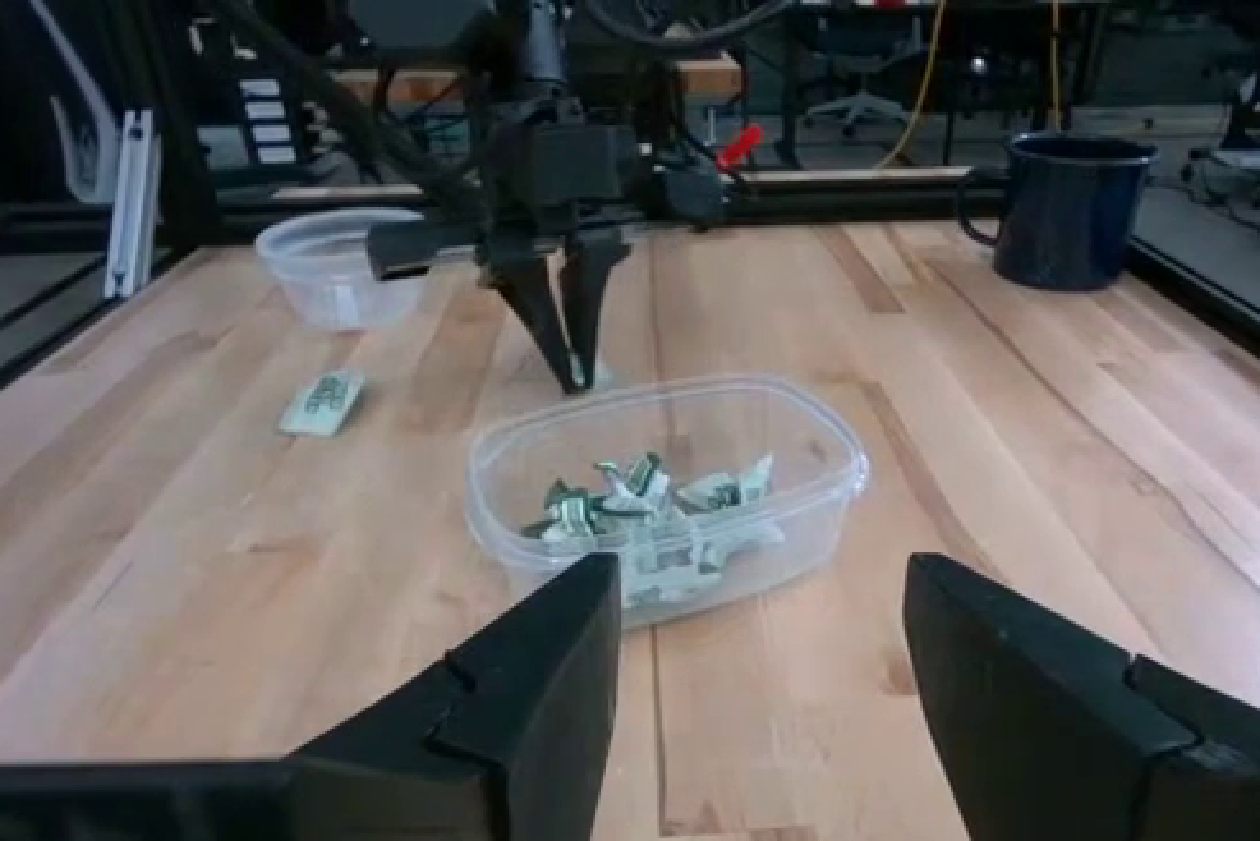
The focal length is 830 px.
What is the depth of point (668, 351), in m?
0.501
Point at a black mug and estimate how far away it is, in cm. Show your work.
Position in the image: (1074, 187)
Edges: (1028, 286), (1065, 137)
Apparent size = sqrt((1065 - 1028)**2 + (286 - 137)**2) = 154 px
True size ~ 10.9 cm
Depth = focal length * true size / apparent size = 830 * 10.9 / 154 = 58.7 cm
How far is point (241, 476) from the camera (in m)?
0.385
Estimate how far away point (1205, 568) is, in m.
0.325
